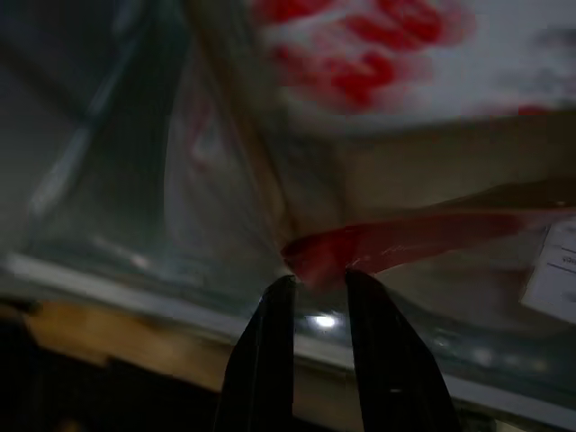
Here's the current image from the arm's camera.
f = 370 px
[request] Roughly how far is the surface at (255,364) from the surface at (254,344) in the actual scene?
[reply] 5 mm
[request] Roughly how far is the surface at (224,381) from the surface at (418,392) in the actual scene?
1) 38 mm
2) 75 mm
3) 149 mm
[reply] 1) 38 mm
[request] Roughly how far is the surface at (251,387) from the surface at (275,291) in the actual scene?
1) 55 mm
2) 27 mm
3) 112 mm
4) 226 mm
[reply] 2) 27 mm
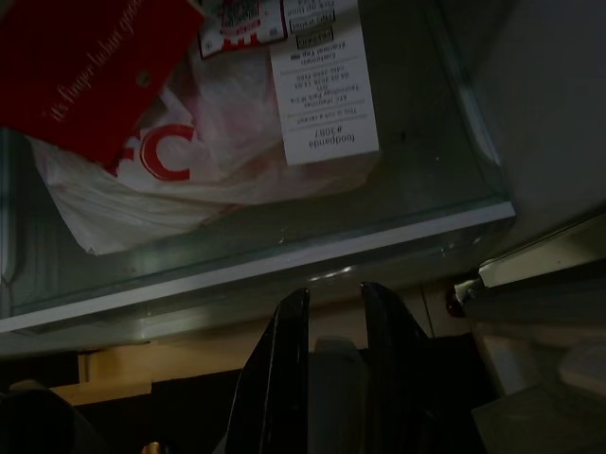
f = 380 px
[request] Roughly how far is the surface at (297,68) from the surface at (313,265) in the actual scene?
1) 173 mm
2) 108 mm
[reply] 2) 108 mm
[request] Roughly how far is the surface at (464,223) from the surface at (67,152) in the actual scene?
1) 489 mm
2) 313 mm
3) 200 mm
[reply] 3) 200 mm
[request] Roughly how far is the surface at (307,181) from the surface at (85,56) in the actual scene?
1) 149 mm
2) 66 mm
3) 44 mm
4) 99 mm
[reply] 4) 99 mm
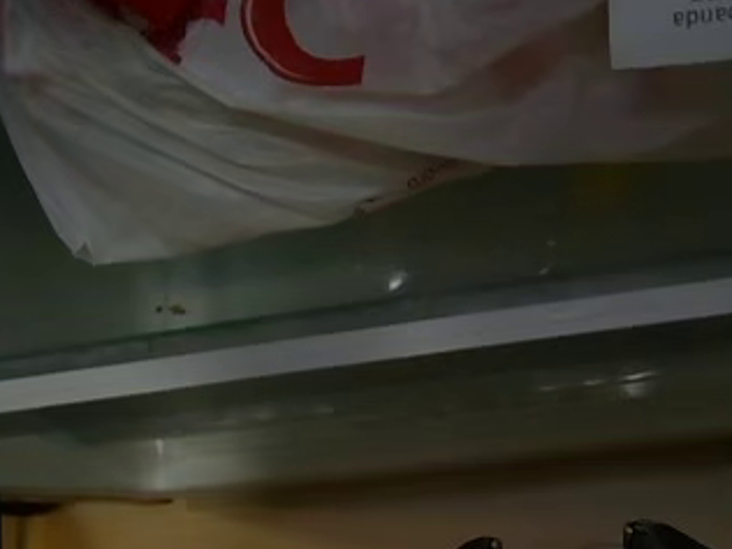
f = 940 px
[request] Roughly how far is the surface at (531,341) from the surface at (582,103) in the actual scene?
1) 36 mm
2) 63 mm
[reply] 2) 63 mm
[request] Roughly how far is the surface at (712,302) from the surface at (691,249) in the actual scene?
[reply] 19 mm
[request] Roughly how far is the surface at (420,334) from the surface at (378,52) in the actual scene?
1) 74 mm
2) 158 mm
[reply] 1) 74 mm
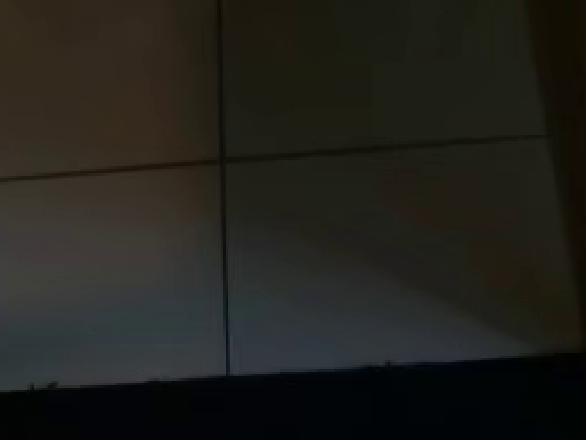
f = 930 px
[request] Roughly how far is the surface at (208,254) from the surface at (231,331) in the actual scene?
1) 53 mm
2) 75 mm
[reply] 1) 53 mm
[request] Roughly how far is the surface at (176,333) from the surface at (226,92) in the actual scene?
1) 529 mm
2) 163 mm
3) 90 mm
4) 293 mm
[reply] 2) 163 mm
